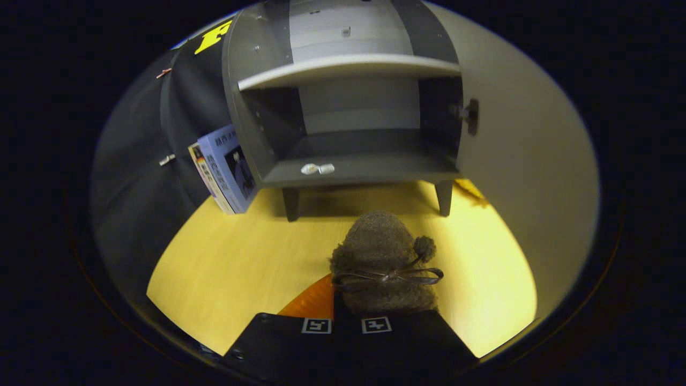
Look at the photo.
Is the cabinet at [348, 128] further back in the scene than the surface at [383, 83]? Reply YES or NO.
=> YES
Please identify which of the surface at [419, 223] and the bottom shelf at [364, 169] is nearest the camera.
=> The bottom shelf at [364, 169]
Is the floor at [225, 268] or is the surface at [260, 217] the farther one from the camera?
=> The surface at [260, 217]
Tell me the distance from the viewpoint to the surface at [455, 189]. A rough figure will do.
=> About 37 cm
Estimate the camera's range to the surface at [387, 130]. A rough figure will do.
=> About 44 cm
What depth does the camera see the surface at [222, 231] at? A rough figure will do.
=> About 38 cm
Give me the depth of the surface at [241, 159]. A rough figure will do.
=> About 42 cm
